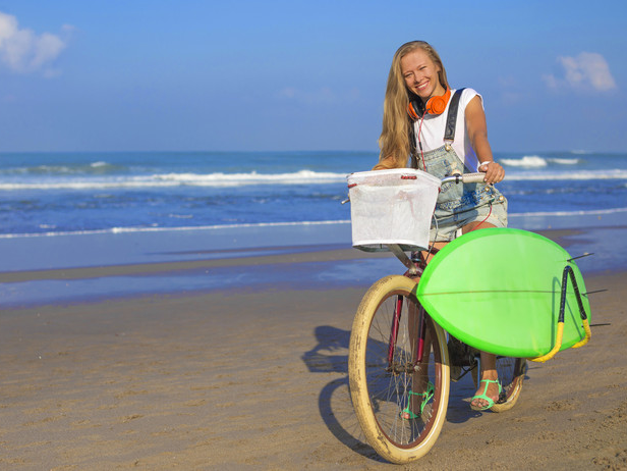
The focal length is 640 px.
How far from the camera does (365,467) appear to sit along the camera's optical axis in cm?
297

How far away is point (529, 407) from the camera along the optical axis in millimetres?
3707

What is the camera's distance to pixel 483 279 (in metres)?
2.84

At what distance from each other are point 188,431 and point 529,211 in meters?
15.1

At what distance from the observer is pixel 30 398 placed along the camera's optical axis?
420cm

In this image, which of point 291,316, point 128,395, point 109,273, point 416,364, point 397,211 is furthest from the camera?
point 109,273

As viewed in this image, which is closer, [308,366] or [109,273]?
[308,366]

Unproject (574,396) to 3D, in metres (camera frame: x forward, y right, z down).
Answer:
(3.85, 1.58, 0.97)

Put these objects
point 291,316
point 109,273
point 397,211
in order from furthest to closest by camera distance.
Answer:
point 109,273 > point 291,316 > point 397,211

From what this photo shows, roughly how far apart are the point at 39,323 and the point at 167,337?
1.46 meters

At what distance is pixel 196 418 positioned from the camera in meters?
3.73

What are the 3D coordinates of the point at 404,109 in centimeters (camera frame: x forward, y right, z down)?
(327, 47, -65)

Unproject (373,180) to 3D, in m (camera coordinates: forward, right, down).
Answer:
(2.70, 0.25, -0.23)

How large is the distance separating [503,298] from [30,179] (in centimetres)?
3021

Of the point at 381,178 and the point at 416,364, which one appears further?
the point at 416,364

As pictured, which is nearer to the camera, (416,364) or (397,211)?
(397,211)

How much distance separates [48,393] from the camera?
429cm

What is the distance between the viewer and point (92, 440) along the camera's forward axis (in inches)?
135

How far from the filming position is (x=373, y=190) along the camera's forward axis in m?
2.70

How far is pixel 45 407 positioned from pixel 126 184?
25.1m

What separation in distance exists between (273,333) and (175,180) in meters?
26.1

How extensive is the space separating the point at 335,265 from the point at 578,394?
545cm

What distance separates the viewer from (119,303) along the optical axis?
705cm
